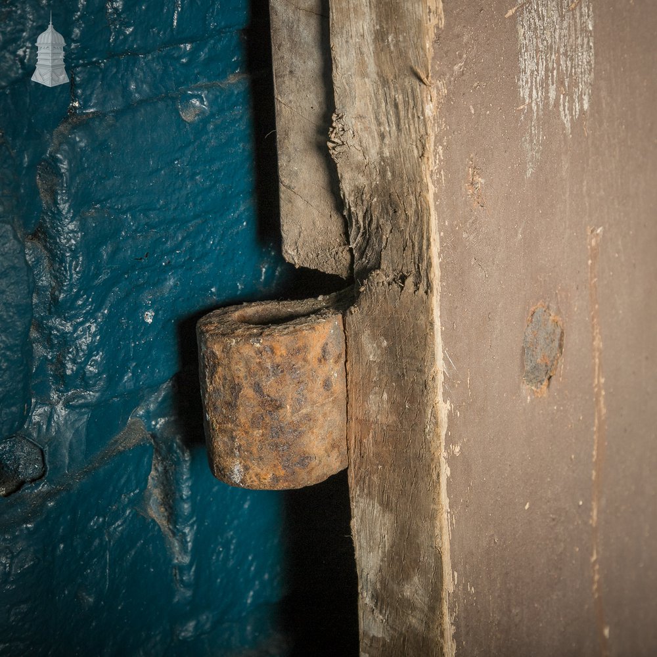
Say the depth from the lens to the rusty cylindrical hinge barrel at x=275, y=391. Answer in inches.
11.1 in
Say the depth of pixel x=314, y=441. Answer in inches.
11.4 in
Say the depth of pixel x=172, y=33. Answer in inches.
12.5 in
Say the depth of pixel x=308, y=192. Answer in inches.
11.7 in
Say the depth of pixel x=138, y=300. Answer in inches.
12.8 in
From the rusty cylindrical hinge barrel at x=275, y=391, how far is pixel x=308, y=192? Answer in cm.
6.2 cm
